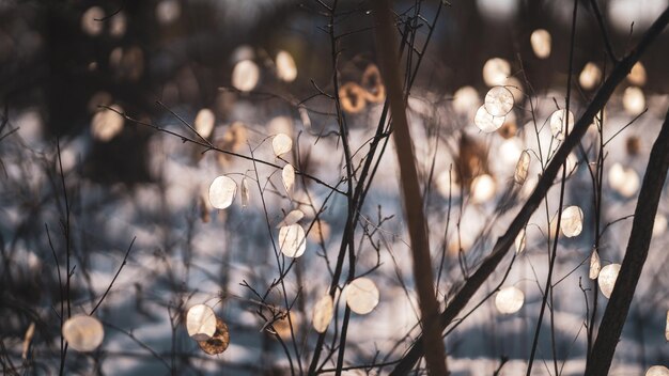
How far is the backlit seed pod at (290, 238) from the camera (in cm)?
143.0
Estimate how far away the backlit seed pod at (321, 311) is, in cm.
133.4
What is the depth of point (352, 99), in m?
1.932
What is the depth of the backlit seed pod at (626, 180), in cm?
254.8
